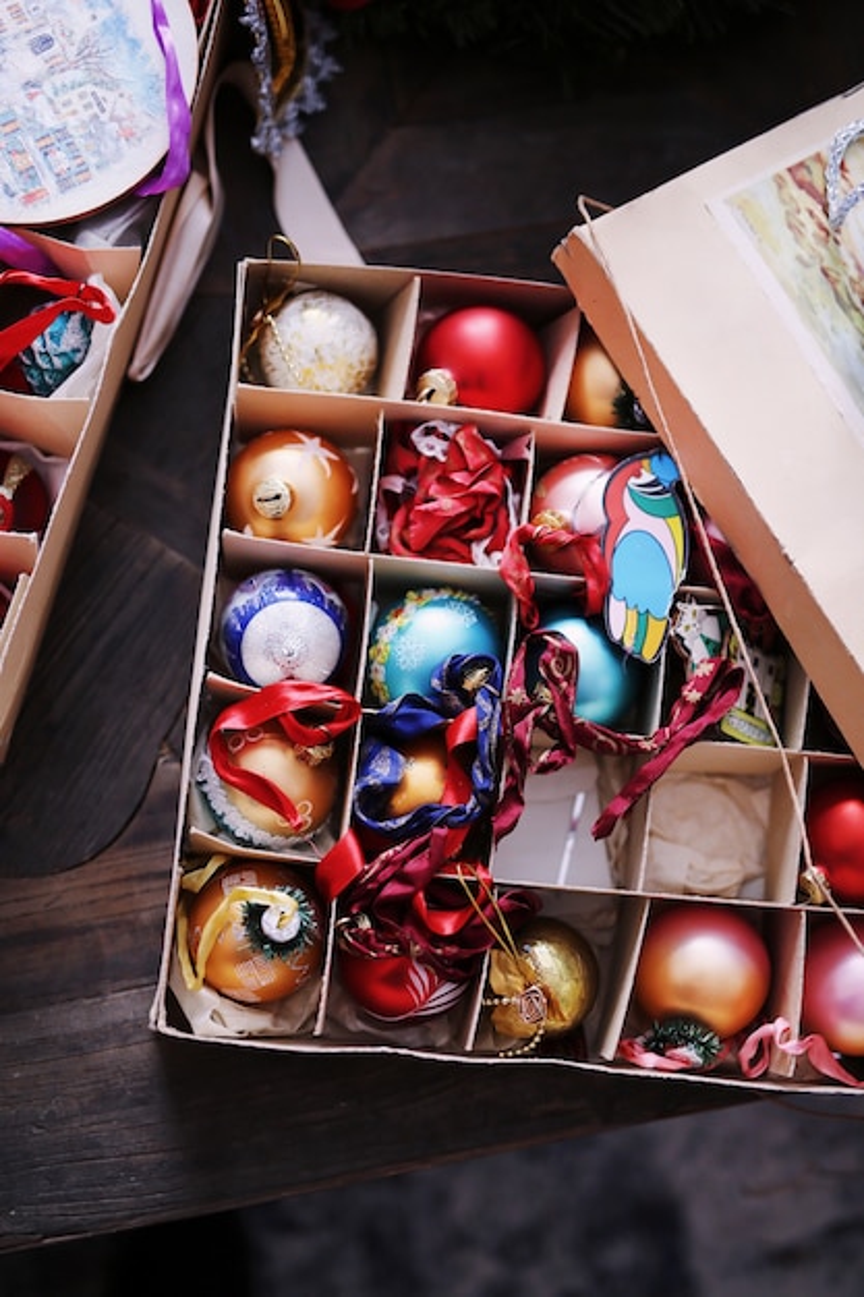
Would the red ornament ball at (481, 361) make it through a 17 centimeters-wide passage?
yep
